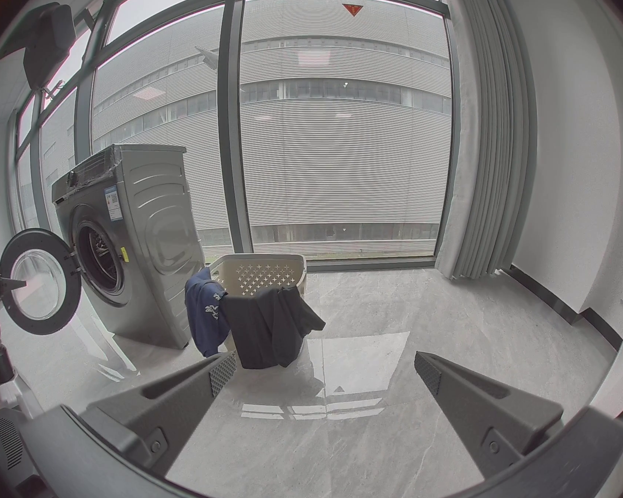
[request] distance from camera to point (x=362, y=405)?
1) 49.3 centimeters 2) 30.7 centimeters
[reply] 1
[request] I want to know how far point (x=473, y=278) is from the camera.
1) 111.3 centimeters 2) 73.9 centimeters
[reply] 1
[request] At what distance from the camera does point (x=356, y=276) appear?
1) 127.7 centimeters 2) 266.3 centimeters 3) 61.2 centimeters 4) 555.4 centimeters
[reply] 1
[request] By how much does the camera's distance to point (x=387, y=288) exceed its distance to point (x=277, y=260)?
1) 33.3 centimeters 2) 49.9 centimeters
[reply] 1
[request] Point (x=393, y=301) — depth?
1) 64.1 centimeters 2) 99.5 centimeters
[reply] 2
